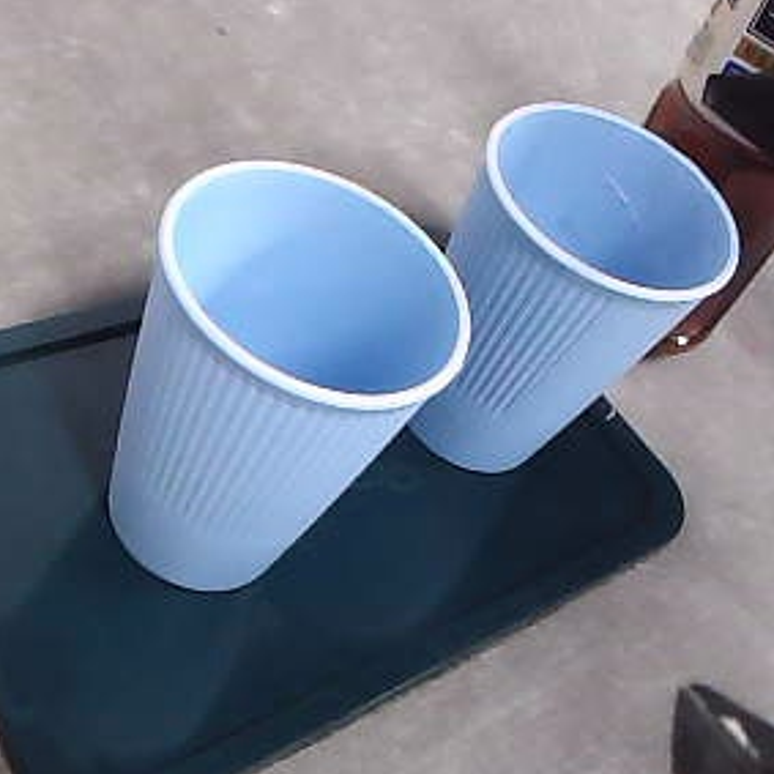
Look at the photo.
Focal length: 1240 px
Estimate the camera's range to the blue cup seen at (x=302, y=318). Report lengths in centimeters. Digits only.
36
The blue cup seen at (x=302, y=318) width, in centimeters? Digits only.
7
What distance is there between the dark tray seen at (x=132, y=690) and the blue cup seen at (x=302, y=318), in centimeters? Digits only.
12
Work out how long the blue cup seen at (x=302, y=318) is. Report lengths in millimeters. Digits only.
117
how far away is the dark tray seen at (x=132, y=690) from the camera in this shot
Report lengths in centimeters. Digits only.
35
